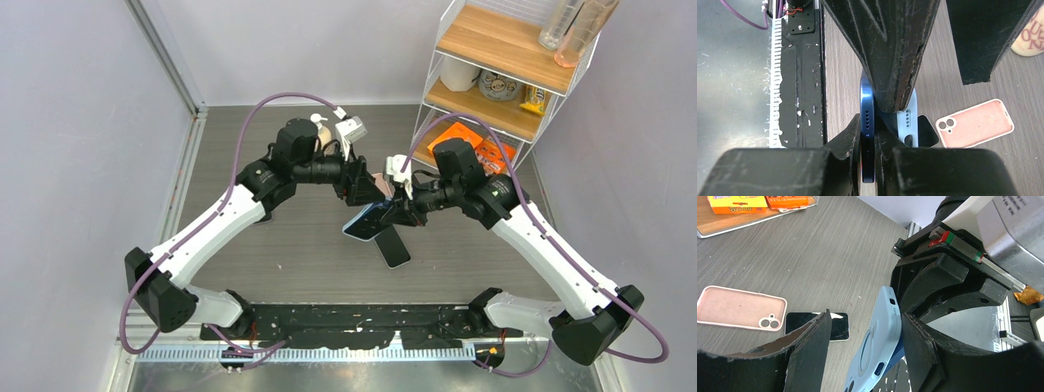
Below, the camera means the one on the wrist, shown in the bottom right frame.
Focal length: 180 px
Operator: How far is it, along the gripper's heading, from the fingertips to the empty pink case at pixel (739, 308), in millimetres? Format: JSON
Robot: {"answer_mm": 129}
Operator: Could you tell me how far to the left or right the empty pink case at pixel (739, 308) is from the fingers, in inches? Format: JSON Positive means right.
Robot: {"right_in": -10.4}
